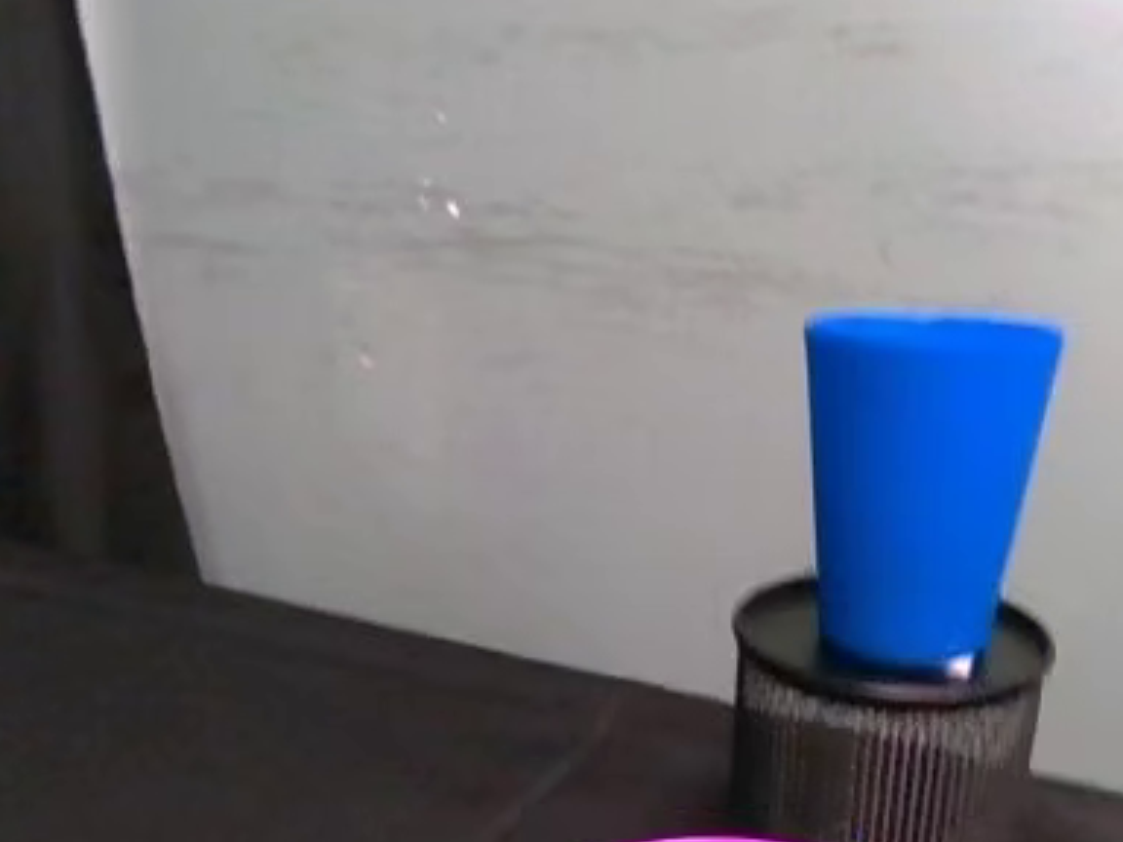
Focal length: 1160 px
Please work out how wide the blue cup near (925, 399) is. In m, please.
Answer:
0.050
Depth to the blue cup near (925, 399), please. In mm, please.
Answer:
259
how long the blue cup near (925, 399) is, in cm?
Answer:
9.6
